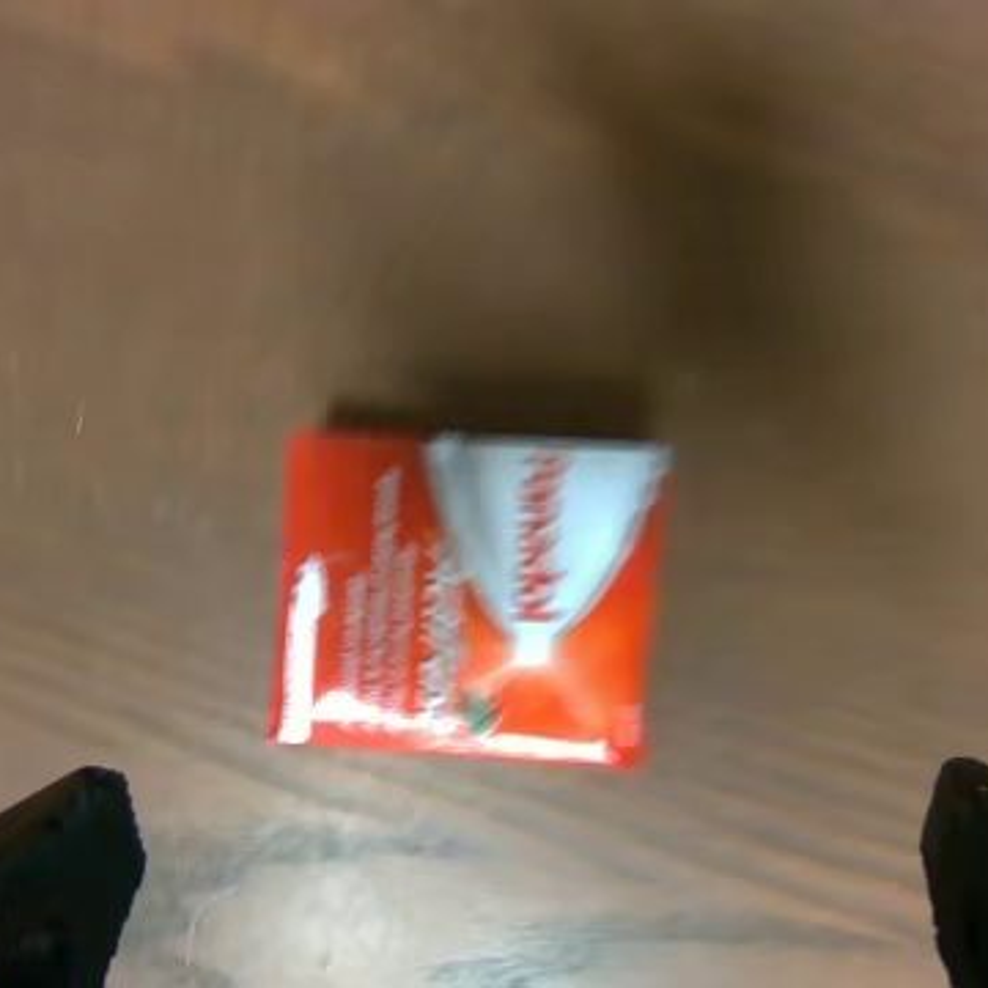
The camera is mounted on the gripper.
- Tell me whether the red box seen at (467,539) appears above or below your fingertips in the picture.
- Above.
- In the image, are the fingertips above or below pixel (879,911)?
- Above.
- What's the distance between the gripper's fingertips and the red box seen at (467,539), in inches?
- 4.1 in.
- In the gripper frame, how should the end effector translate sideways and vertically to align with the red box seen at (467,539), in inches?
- Left: 0.3 in, down: 0.9 in.
